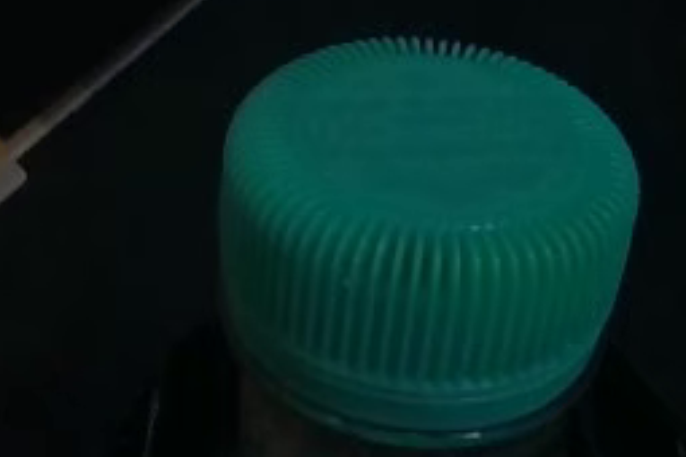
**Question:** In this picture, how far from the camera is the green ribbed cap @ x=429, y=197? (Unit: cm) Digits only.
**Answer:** 6.7

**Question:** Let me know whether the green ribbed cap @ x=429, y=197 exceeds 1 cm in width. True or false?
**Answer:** true

